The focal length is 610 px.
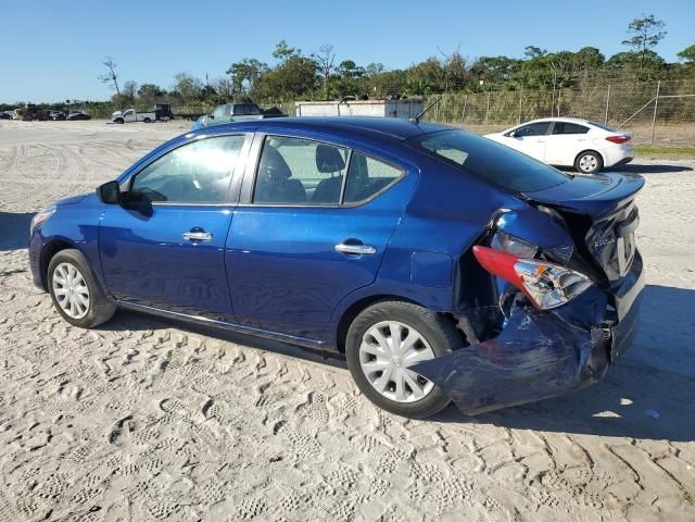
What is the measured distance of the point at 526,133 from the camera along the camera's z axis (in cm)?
1608

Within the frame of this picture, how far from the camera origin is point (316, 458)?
10.7 feet

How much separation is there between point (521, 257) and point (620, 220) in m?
0.82

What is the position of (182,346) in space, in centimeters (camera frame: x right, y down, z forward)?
(-129, 67, 477)

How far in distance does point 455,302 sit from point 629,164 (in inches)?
640

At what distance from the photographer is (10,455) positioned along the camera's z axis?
11.0 ft

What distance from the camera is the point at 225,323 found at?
4281 mm

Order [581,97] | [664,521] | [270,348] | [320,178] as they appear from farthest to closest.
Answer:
[581,97], [270,348], [320,178], [664,521]

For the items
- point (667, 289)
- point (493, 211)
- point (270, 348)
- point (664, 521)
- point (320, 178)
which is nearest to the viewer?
point (664, 521)

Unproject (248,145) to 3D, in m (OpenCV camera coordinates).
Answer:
(-0.67, -0.78, 4.11)

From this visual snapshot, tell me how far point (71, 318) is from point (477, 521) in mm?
3865

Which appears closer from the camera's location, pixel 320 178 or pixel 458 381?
pixel 458 381

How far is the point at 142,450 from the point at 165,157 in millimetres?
2182

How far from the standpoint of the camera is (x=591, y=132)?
14945 mm

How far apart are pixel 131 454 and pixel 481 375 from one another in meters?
1.95

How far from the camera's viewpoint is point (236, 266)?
156 inches

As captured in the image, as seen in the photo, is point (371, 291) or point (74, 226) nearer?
point (371, 291)

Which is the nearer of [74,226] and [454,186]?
[454,186]

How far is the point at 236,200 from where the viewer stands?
13.3 ft

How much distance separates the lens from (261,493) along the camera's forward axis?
9.78 ft

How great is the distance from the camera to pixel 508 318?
10.3ft

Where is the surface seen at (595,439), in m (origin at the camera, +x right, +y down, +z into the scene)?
(1.37, 0.99, 3.36)

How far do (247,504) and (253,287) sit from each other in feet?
4.76
